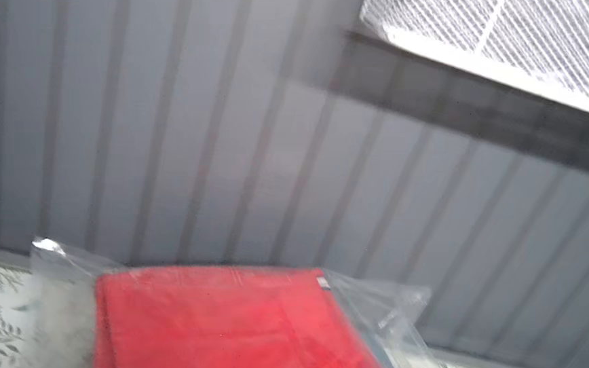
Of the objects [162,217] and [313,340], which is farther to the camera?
[162,217]

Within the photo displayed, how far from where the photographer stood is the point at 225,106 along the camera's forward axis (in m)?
0.478

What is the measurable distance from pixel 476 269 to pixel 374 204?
0.170 m

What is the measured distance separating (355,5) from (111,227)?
361 mm

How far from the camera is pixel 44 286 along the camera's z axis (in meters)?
0.480

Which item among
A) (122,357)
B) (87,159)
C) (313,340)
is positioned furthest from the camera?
(87,159)

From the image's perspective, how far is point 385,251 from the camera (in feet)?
1.932

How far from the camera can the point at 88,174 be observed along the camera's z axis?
49.7 centimetres

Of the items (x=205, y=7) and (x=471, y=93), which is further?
(x=471, y=93)

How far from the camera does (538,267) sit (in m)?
0.623

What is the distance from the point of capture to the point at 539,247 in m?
0.608

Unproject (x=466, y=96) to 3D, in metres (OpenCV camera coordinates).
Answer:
(0.181, -0.088, 0.506)

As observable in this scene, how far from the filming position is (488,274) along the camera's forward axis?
620 mm

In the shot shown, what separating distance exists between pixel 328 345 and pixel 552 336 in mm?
414

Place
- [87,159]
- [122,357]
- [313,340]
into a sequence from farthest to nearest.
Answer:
1. [87,159]
2. [313,340]
3. [122,357]

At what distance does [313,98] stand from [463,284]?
31.8cm

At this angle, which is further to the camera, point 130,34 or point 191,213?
point 191,213

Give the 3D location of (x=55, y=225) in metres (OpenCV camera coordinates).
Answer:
(-0.288, 0.046, 0.522)

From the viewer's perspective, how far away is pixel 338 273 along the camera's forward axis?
59.0 centimetres

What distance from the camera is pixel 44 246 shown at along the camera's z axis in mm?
521

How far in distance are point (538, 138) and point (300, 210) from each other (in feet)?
0.909

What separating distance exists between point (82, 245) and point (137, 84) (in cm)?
21.1

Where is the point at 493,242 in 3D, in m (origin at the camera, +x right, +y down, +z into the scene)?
(0.244, 0.066, 0.598)
